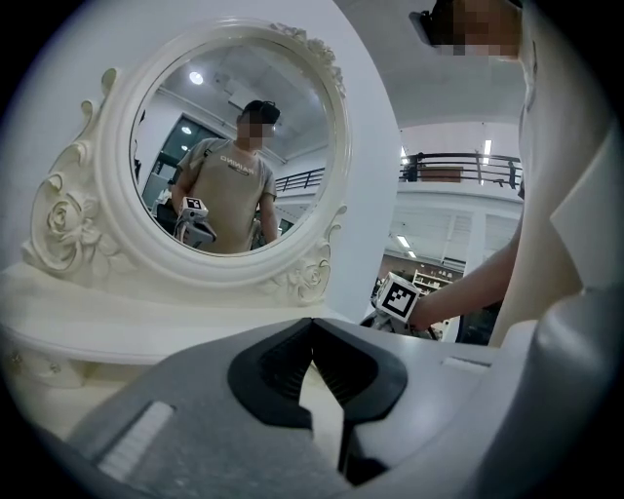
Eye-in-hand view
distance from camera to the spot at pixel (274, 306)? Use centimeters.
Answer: 34.4 cm.
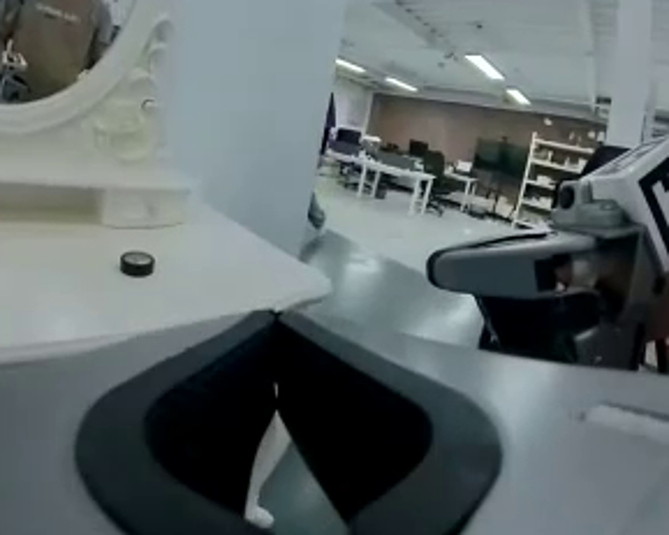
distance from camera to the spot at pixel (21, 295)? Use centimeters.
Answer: 33.1 cm.
